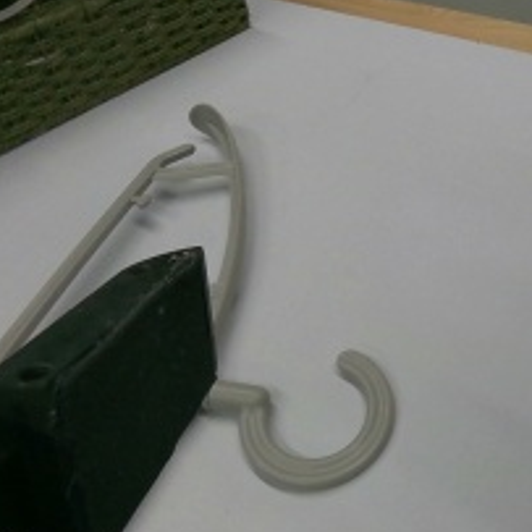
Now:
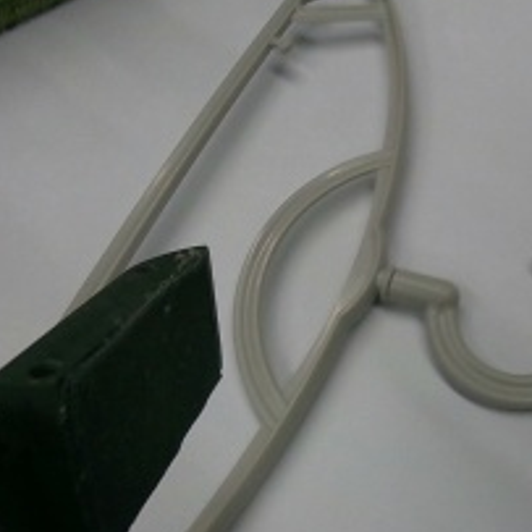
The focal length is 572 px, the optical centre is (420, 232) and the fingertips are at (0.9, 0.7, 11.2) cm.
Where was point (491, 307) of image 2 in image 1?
[298, 405]
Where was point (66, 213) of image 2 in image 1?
out of view
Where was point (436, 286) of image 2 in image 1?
[250, 392]
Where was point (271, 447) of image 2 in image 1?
out of view
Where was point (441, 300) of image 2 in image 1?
[253, 402]
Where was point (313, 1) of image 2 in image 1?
[172, 163]
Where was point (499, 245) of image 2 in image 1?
[309, 351]
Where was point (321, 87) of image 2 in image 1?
[176, 233]
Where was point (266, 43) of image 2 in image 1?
[126, 201]
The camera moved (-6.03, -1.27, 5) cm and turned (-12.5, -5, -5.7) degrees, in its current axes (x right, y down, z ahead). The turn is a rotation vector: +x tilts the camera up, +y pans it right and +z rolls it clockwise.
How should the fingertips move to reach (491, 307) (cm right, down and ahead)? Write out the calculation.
Same point in image 1: (298, 405)
Lens distortion: small
Corrected for the turn = (298, 405) rotated by (12.5, 5, 5.7) degrees = (343, 264)
Disparity in x = 343 - 491 = -148 px
Pixels from centre = 343 - 420 = -77 px
Depth = (focal length * move right - pixels from centre * move ahead) / disparity = (572 * (-6.03) - (-77) * 5) / (-148) = (-3449.16 - (-385)) / (-148) = -3064.16 / (-148) = 20.7 cm
Right of the camera = (x - centre x) * depth / focal length = (491 - 420) * 20.7 / 572 = 2.6 cm
Down from the camera = (y - centre y) * depth / focal length = (307 - 232) * 20.7 / 572 = 2.7 cm
From the fingertips = (right, down, depth) - fingertips = (2.6, 2.7, 20.7) - (0.9, 0.7, 11.2) = (1.7, 2.0, 9.5) cm
Between the fingers? no
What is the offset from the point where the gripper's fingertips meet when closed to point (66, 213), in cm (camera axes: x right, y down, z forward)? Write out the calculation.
Same point in image 1: out of view, so can't triangulate
Depth by eye: about 24.9 cm
Right of the camera: about -15.6 cm
Down from the camera: about -0.8 cm
From the fingertips = (right, down, depth) - fingertips = (-15.6, -0.8, 24.9) - (0.9, 0.7, 11.2) = (-16.5, -1.5, 13.7) cm
Between the fingers? no
